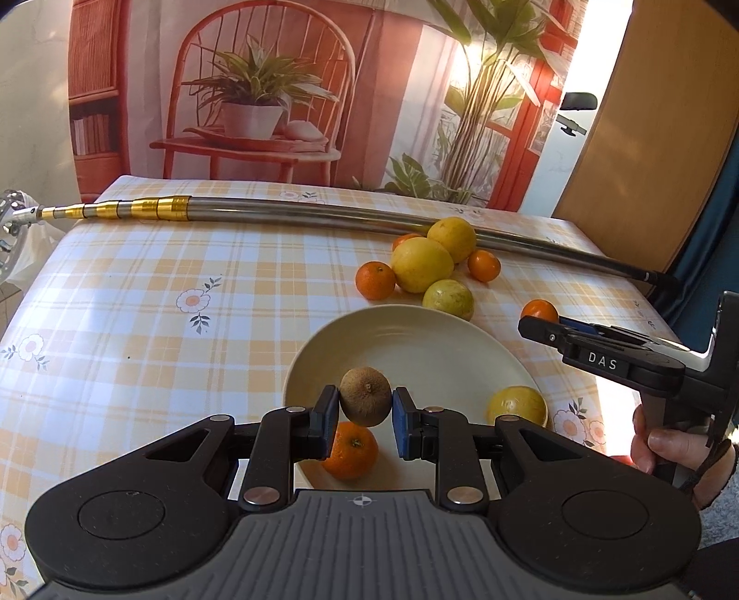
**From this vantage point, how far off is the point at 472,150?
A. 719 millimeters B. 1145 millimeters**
A

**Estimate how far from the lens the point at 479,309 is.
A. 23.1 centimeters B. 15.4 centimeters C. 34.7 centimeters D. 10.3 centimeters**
C

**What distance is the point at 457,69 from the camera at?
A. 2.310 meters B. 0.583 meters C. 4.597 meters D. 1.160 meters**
B

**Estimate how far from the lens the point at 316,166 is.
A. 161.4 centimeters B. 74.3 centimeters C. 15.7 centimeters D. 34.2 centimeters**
B

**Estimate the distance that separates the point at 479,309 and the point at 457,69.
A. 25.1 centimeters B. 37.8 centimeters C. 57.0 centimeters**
C

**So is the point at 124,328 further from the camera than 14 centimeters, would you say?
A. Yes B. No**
A

